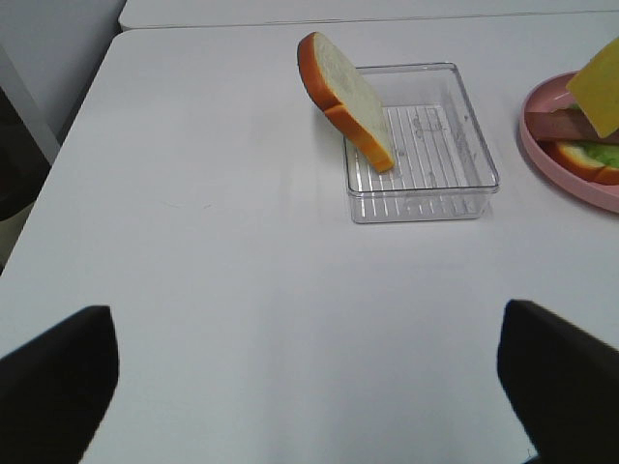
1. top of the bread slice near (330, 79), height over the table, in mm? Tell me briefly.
It reaches 121 millimeters.
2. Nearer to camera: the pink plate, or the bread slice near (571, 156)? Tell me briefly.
The bread slice is nearer.
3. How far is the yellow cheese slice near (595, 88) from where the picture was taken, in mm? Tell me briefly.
I'd estimate 465 millimeters.
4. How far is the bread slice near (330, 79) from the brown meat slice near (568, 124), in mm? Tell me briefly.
Roughly 249 millimeters.
